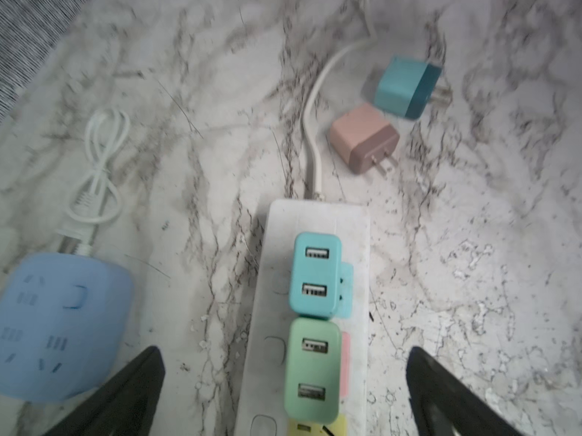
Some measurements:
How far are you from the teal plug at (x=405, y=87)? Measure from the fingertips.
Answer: It's 0.223m.
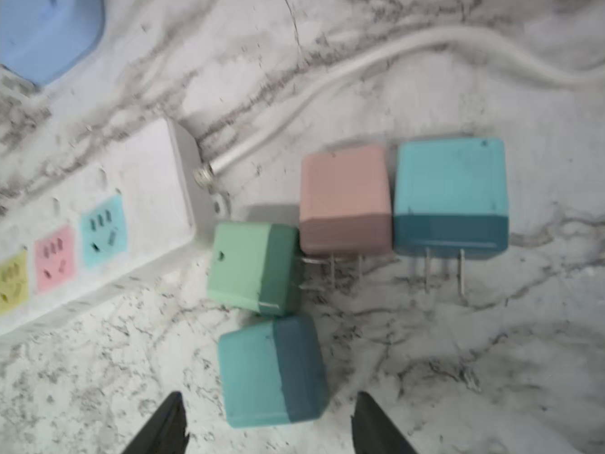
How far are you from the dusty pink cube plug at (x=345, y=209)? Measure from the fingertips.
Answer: It's 0.087m.
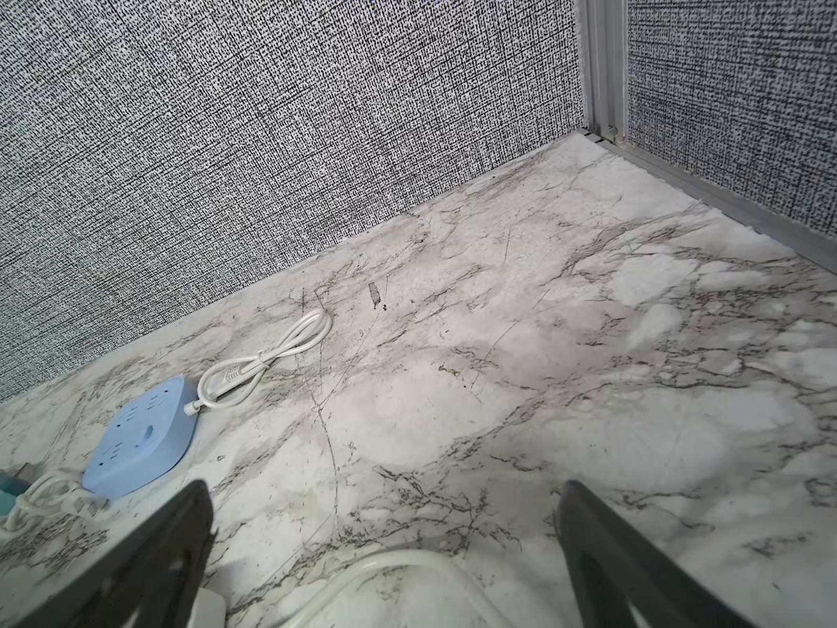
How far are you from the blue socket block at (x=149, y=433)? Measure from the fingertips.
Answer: It's 0.340m.
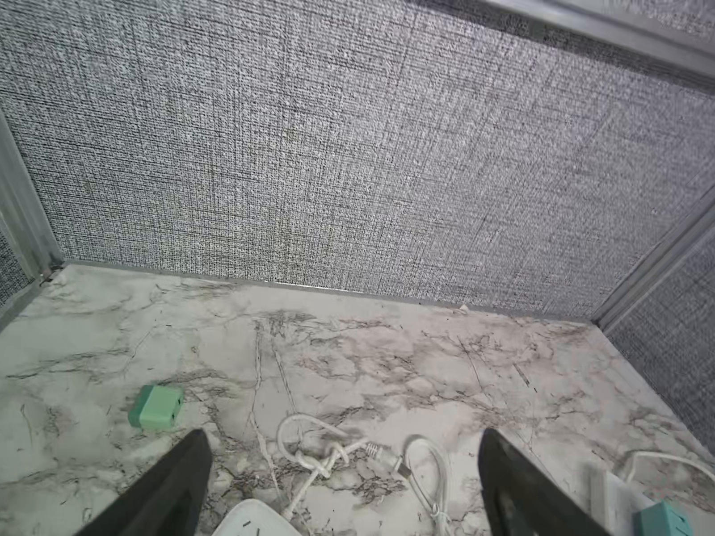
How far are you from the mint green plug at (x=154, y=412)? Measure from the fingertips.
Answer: It's 0.336m.
